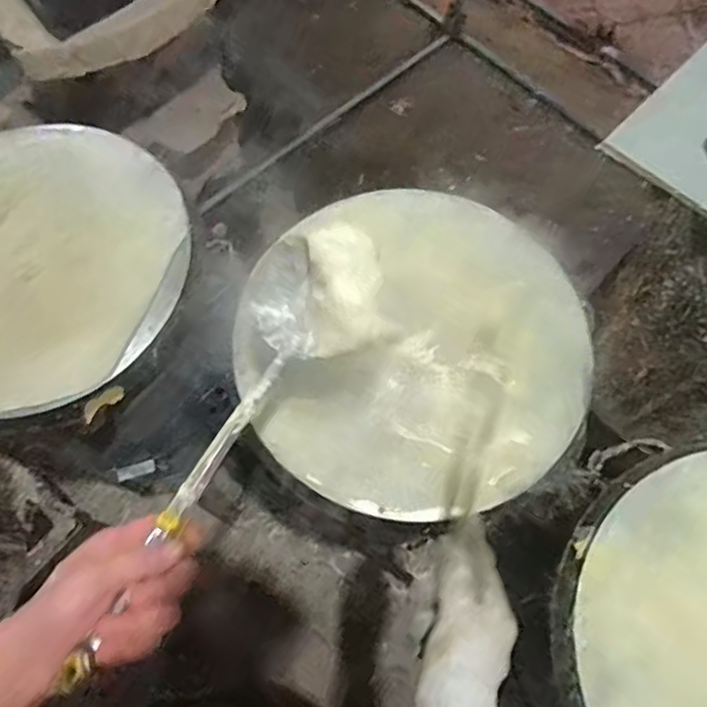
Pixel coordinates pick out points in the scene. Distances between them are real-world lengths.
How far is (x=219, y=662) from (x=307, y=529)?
337mm

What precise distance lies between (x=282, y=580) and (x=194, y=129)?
115.4 centimetres

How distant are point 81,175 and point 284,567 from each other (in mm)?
959

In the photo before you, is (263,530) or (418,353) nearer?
(418,353)

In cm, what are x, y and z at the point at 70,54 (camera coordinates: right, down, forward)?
(-47.3, -49.9, 99.8)

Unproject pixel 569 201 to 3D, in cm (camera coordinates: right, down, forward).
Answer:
(62.4, -44.1, 181.0)

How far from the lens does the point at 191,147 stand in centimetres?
162.5

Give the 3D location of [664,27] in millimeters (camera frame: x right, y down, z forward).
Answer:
(1020, -1073, 2065)

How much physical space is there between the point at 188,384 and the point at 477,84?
5.094 ft

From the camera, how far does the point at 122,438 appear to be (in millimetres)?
879

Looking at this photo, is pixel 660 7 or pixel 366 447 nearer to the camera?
pixel 366 447

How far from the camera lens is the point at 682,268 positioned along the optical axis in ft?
2.552

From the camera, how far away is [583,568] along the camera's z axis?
0.613 metres

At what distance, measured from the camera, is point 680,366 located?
0.850m

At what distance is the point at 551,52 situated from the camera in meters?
2.097

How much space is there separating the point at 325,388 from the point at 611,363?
0.530 m

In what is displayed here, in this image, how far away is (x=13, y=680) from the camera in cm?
33.4

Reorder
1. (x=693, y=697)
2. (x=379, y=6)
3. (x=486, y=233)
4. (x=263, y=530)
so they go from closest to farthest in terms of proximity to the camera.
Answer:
(x=693, y=697)
(x=486, y=233)
(x=263, y=530)
(x=379, y=6)

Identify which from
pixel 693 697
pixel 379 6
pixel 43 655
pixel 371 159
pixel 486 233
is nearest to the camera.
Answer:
pixel 43 655

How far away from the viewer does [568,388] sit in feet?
2.217

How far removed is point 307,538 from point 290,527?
46 mm

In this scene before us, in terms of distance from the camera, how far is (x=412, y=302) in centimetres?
69.8

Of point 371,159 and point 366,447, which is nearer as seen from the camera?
point 366,447
